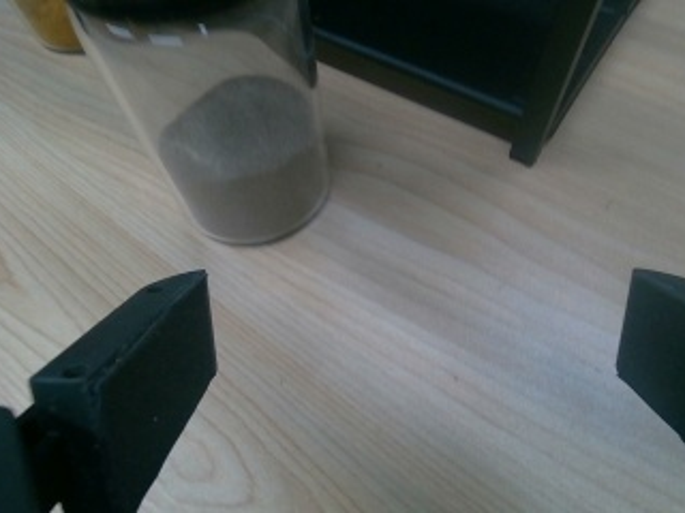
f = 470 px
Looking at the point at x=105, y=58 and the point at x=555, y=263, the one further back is the point at x=555, y=263.
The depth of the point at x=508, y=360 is 11.5 cm.
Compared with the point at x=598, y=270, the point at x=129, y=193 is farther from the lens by 2.7 cm.
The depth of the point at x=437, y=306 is 12.4 cm.
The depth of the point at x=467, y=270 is 12.9 cm.
